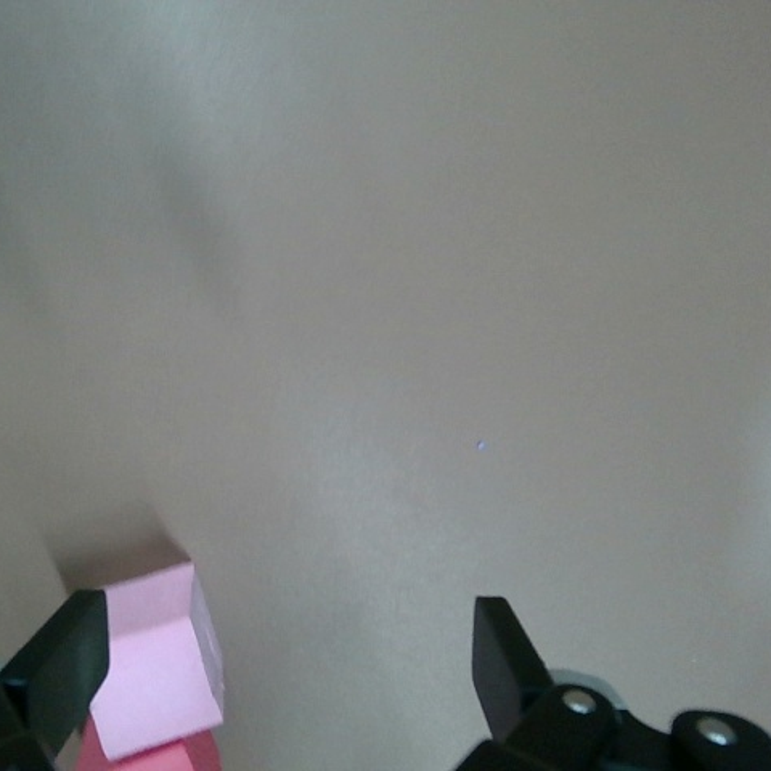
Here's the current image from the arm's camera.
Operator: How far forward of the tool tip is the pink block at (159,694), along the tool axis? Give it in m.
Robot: 0.12 m.
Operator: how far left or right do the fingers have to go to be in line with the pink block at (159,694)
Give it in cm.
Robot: 7 cm left.
